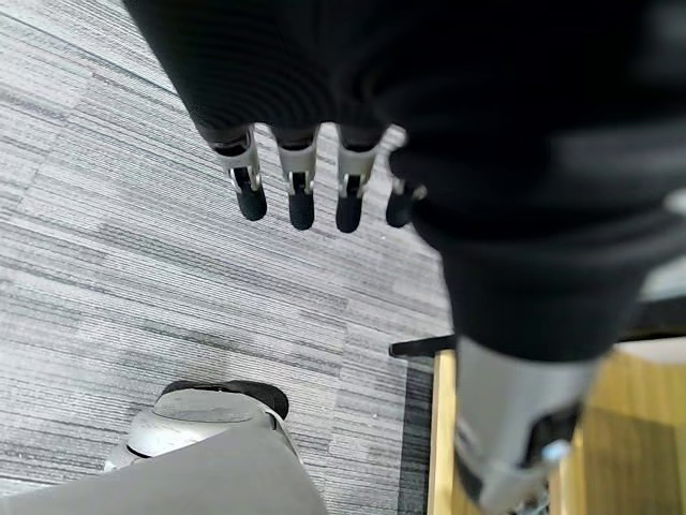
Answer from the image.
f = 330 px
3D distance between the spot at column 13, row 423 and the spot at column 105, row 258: 9.1 inches.
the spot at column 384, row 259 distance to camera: 27.5 inches.
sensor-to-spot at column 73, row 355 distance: 17.6 inches.
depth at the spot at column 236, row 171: 6.1 inches.
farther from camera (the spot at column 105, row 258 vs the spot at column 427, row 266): The spot at column 427, row 266.
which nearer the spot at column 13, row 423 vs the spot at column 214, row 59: The spot at column 214, row 59.
